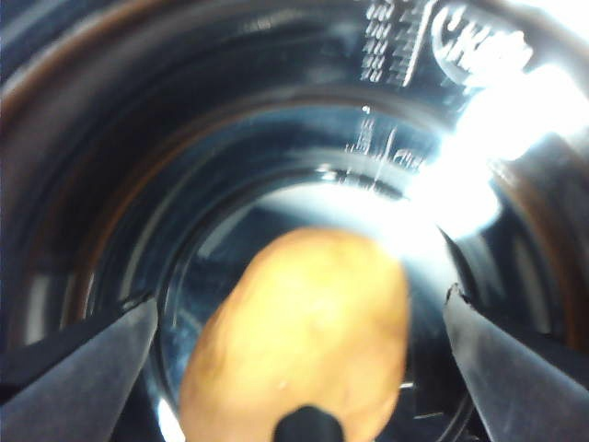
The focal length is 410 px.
Straight-line range from the fingertips to the orange-brown potato at <309, 329>: 31 mm.
